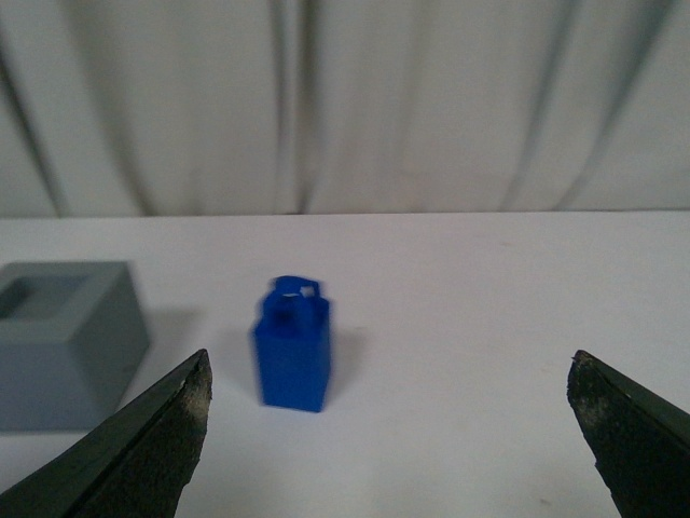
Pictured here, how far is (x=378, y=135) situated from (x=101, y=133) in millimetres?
332

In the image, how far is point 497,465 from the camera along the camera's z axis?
27.2 cm

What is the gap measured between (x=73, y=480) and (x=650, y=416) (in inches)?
3.71

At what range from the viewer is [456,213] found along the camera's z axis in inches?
24.49

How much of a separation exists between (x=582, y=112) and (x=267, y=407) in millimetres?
498

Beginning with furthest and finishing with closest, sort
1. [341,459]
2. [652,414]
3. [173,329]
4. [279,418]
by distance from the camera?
1. [173,329]
2. [279,418]
3. [341,459]
4. [652,414]

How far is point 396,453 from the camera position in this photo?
0.28 meters

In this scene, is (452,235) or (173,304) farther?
(452,235)

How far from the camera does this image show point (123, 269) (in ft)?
1.04

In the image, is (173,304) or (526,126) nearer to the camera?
(173,304)

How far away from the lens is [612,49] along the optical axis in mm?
483

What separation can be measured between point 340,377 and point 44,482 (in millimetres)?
287

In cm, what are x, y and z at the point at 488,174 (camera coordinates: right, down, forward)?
(19.3, -12.1, 57.7)

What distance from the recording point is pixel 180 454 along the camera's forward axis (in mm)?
84

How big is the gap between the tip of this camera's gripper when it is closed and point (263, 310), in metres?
0.20

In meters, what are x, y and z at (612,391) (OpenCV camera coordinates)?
(0.053, 0.025, 0.084)

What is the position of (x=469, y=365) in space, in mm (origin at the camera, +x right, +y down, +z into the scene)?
(102, 83, 352)

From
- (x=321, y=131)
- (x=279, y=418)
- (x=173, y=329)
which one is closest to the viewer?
(x=279, y=418)

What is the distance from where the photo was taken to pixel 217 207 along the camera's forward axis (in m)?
0.59

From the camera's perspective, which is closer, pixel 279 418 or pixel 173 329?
pixel 279 418

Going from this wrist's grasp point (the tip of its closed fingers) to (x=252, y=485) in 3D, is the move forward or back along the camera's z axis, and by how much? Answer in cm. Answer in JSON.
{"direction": "forward", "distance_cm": 15.9}

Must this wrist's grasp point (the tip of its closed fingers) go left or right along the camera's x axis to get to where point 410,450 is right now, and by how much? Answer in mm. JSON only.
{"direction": "right", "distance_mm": 35}

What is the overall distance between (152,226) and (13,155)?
0.18 m

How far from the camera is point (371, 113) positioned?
51.1 cm

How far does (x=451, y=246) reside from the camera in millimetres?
531

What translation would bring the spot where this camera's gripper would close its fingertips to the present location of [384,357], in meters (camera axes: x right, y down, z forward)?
(0.024, 0.055, 0.258)

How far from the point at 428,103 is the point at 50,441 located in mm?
485
